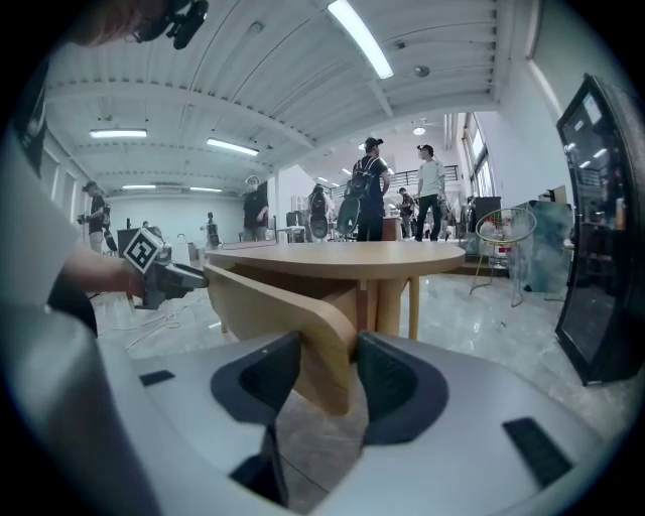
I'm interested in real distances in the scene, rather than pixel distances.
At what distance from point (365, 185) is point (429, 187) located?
124.2 cm

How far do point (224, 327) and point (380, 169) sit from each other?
2.101 m

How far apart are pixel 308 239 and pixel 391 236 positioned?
2.311m

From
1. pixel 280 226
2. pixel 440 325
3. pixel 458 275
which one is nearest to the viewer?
pixel 440 325

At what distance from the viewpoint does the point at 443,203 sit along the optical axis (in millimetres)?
1973

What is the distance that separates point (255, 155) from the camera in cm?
356.4

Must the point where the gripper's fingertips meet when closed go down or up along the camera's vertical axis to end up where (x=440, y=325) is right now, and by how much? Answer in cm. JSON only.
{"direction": "down", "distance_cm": 33.3}

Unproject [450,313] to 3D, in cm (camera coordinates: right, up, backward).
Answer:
(77.0, -37.0, -76.1)

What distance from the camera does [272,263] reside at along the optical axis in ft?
0.680

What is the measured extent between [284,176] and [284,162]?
0.751 m

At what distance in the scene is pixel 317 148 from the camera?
320.1cm

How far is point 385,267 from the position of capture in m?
0.142

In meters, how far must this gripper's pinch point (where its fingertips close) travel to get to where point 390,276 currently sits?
0.084

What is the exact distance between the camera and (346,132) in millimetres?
2697

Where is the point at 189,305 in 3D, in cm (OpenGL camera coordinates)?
(-117.1, -43.2, -98.5)

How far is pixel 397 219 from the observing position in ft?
7.400

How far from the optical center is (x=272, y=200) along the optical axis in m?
4.862

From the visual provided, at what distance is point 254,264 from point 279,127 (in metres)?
3.538

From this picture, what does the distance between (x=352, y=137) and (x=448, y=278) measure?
3.228 metres

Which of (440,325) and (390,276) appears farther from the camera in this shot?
(440,325)

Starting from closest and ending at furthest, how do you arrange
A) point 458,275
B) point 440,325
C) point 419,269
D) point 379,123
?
point 419,269
point 440,325
point 458,275
point 379,123

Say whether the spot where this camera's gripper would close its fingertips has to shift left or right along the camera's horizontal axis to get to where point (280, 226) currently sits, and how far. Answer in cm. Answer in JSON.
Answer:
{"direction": "left", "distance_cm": 145.2}

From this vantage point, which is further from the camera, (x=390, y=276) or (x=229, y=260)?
(x=229, y=260)

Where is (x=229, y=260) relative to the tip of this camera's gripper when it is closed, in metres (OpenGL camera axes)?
(-0.238, 0.039, -0.231)

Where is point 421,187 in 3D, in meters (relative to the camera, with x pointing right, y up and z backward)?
(1.578, 1.131, -2.196)

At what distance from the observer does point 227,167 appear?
3.870 meters

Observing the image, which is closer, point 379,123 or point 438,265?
point 438,265
